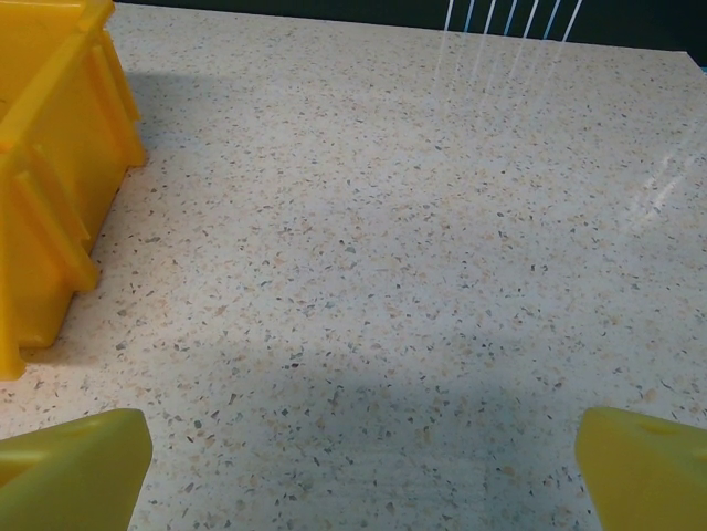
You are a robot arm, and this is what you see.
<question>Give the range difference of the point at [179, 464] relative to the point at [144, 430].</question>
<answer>63 mm</answer>
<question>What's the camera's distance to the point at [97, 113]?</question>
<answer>207 mm</answer>
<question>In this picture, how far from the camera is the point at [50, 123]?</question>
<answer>168 mm</answer>
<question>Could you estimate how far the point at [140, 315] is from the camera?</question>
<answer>193 mm</answer>
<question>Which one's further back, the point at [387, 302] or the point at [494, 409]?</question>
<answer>The point at [387, 302]</answer>
